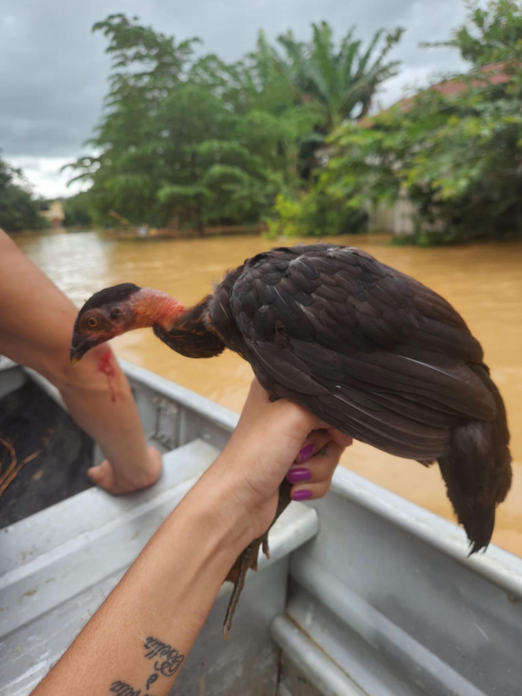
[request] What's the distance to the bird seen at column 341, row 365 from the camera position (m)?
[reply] About 0.432 m
